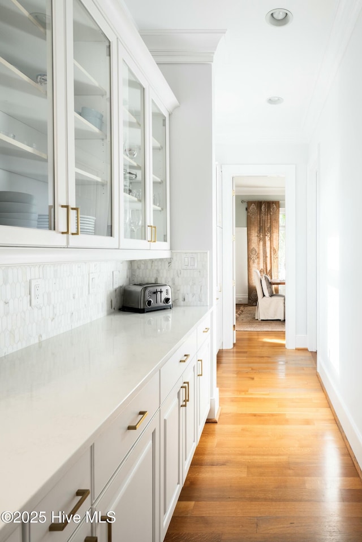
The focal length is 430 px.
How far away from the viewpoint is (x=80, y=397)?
1118 millimetres

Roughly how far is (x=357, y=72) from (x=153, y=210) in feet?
4.74

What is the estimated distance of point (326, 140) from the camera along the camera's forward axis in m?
3.84

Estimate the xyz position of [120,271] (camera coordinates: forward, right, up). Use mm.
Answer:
(2912, -404, -2)

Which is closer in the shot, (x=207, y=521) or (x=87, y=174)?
(x=87, y=174)

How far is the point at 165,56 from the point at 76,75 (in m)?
1.78

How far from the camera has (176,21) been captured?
2.79 metres

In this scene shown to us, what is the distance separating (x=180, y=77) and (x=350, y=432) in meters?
2.63

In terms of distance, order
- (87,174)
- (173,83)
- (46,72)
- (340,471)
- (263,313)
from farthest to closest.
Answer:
(263,313) → (173,83) → (340,471) → (87,174) → (46,72)

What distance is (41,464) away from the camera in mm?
764

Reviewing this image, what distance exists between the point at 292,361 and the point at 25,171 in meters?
4.25

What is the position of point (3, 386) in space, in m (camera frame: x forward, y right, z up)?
(1.21, -0.49, -0.32)

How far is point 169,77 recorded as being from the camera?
10.1 ft

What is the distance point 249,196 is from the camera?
33.2 feet

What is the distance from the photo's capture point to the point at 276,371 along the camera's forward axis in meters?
4.50

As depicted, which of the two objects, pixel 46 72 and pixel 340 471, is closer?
pixel 46 72

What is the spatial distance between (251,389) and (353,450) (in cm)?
139

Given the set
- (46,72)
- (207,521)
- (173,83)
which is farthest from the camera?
(173,83)

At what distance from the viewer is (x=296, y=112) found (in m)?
4.63

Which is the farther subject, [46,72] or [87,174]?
[87,174]

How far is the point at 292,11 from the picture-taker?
8.71 ft

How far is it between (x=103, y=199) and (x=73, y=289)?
0.57m

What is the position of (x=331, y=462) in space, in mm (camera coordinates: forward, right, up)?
(2529, 875, -1118)
